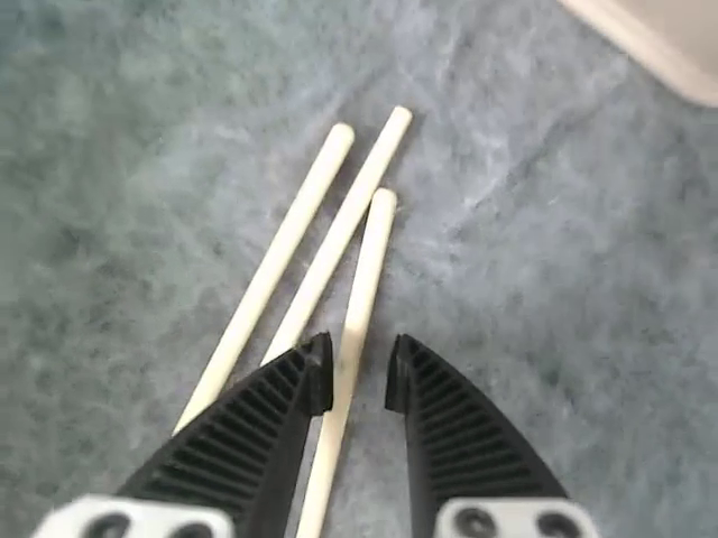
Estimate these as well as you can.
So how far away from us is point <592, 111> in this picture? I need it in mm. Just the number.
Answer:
129
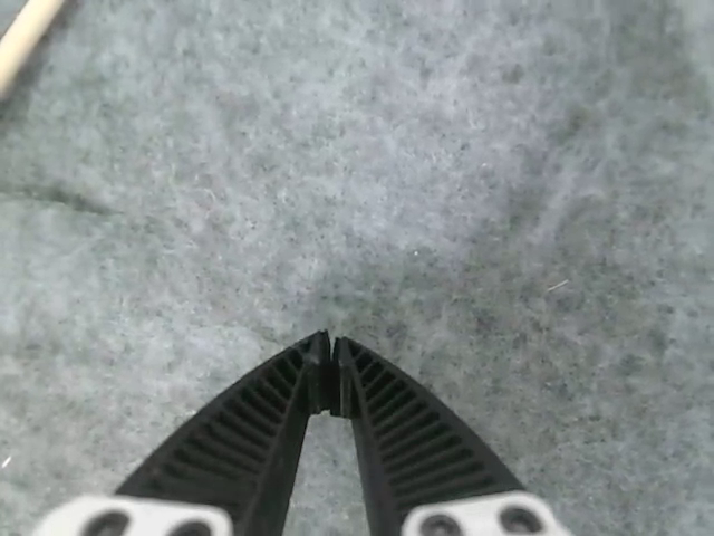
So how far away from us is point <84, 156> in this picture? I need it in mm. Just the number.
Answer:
127
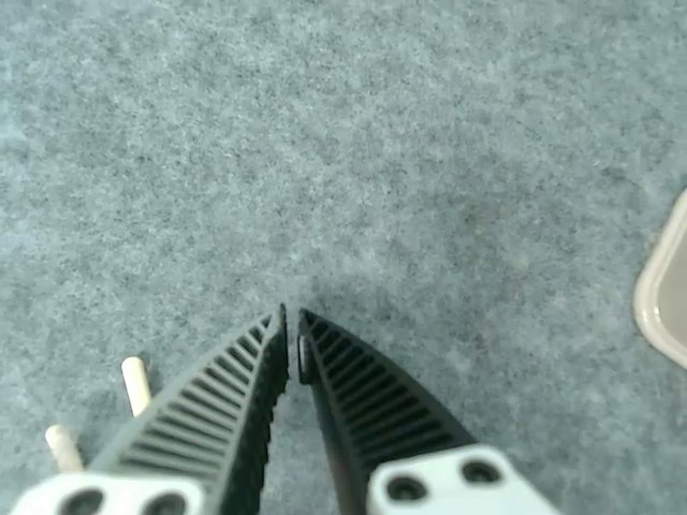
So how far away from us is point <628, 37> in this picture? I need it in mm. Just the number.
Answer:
185
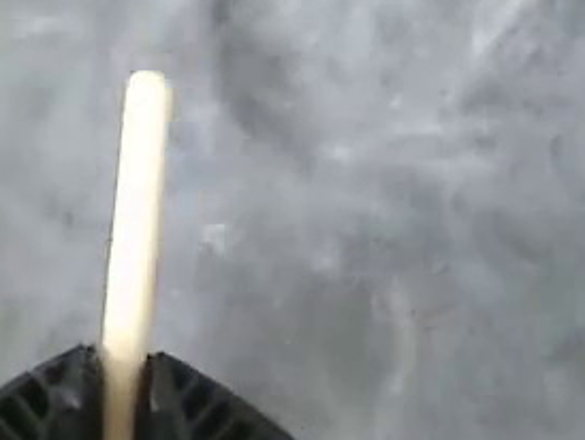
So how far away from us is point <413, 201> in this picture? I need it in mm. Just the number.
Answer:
151
